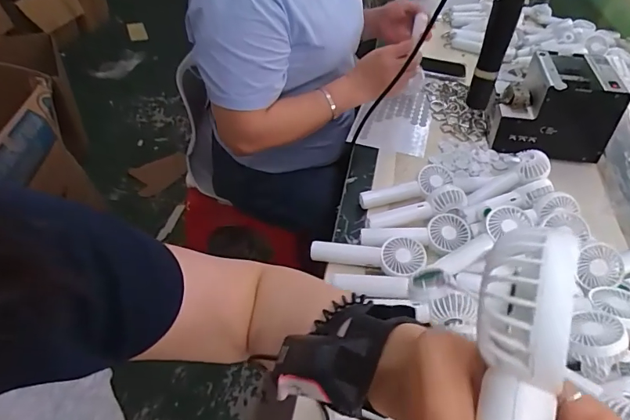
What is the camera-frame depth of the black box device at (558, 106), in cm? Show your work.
Opposite edges: (491, 105), (628, 105)
Physical size across the line of sight ~ 23.8 cm
Size in the image = 628 - 491 = 137 px
Focal length ~ 440 px
Depth = focal length * physical size / size in the image = 440 * 23.8 / 137 = 76.4 cm
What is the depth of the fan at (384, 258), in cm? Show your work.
Opposite edges: (311, 256), (427, 257)
Physical size across the line of sight ~ 14.9 cm
Size in the image = sqrt((427 - 311)**2 + (257 - 256)**2) = 116 px
Depth = focal length * physical size / size in the image = 440 * 14.9 / 116 = 56.5 cm
